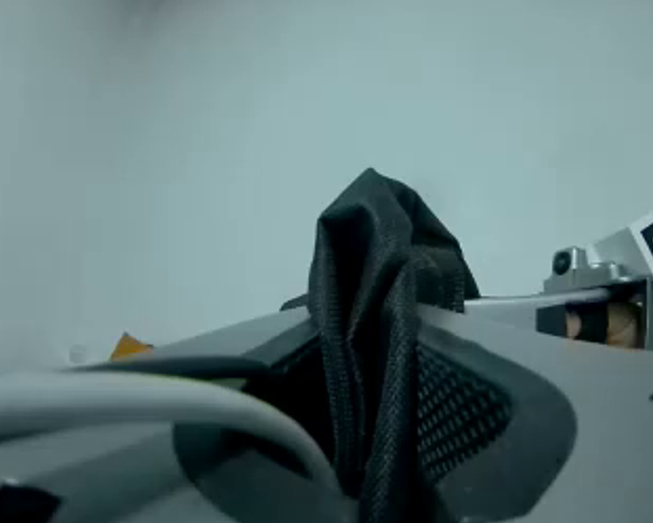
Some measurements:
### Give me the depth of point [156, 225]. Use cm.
Close to 127.0 cm.

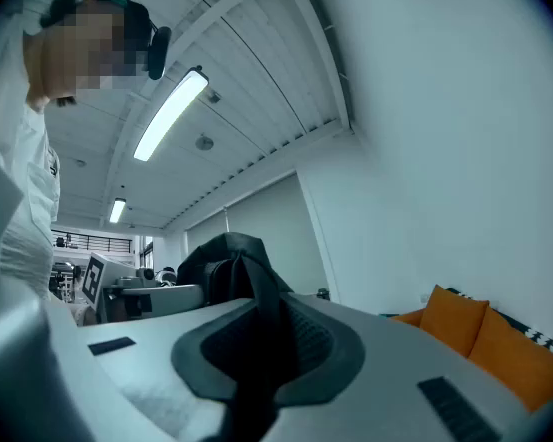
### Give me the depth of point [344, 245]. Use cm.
Close to 177.0 cm.

